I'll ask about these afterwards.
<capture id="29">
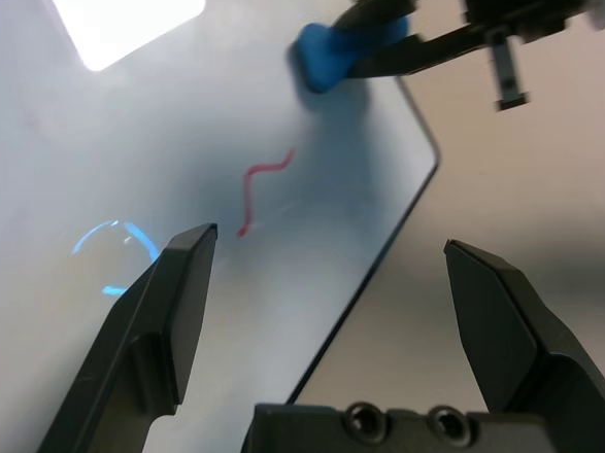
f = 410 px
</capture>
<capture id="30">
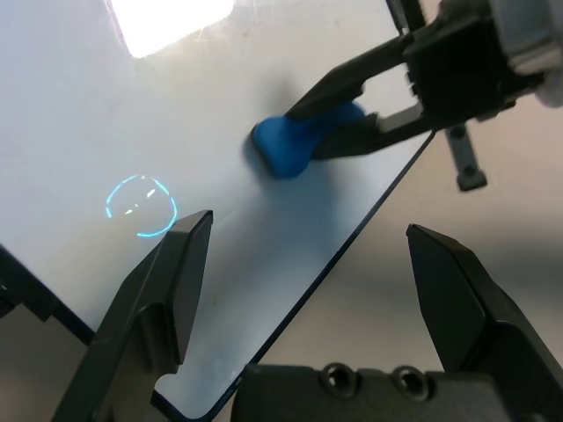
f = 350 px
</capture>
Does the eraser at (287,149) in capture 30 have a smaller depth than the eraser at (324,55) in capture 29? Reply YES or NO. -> YES
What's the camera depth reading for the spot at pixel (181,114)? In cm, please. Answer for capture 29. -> approximately 20.8 cm
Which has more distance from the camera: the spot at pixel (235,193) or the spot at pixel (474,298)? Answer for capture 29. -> the spot at pixel (235,193)
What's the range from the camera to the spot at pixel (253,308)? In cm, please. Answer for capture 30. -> approximately 22.0 cm
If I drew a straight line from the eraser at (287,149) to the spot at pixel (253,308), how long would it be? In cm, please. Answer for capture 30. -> approximately 10.2 cm
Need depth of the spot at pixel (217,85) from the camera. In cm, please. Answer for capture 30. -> approximately 19.9 cm
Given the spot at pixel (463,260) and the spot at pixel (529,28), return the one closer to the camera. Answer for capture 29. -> the spot at pixel (463,260)
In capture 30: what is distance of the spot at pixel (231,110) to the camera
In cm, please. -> approximately 20.6 cm
